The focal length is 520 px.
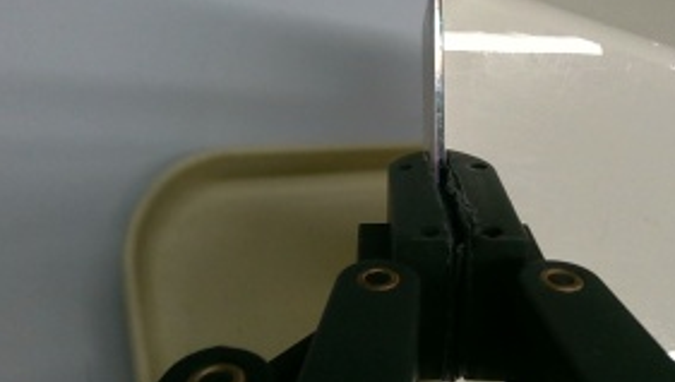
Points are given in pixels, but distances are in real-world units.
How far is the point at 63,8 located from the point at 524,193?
16.4 cm

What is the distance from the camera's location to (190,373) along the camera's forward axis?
63 mm

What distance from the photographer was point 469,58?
161 mm

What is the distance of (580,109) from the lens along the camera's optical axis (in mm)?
172

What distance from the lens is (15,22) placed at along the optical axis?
17.3 cm

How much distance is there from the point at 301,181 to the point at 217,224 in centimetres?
3.4

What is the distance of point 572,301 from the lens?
64 millimetres

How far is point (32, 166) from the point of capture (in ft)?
0.521

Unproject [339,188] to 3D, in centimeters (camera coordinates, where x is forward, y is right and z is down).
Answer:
(19.7, 0.1, -0.1)

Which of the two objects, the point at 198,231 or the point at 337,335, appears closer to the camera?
the point at 337,335

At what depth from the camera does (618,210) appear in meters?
0.167

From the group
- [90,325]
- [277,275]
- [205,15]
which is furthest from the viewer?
[205,15]

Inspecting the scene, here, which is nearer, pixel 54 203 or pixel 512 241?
pixel 512 241

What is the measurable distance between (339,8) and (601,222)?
0.152 metres

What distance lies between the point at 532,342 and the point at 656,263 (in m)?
0.131

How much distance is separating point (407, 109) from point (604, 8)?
0.093 meters

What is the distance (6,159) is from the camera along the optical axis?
157 mm

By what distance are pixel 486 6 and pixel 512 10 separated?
12mm

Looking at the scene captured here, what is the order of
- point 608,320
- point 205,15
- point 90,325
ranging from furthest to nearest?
point 205,15
point 90,325
point 608,320

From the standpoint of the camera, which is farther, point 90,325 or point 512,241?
point 90,325

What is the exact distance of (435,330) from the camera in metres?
0.081

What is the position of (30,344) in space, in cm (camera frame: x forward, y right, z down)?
(14.3, -7.7, 3.9)

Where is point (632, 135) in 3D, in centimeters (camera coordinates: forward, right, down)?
(17.8, 10.7, -2.0)
